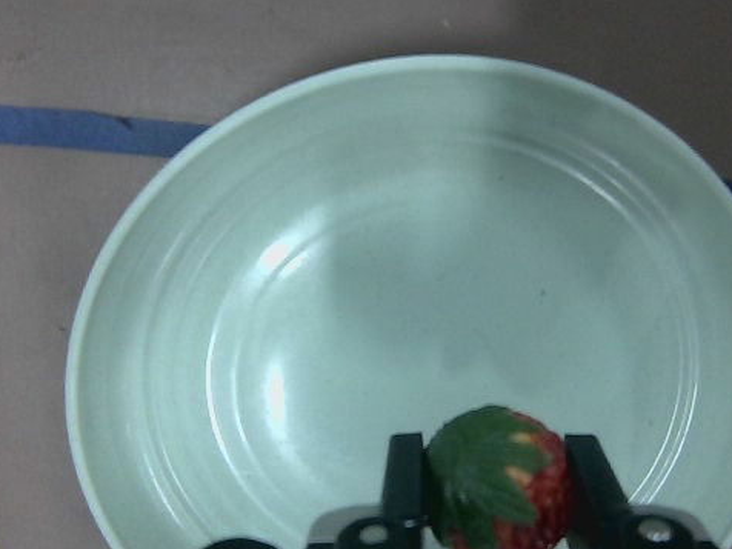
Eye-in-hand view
Looking at the image, the strawberry at pixel <499, 494> is positioned relative to the plate at pixel <406, 243> in this vertical direction: down.
toward the plate at pixel <406, 243>, the camera-relative depth direction for the strawberry at pixel <499, 494>: farther
The gripper backs away from the plate at pixel <406, 243> by moving to the right.
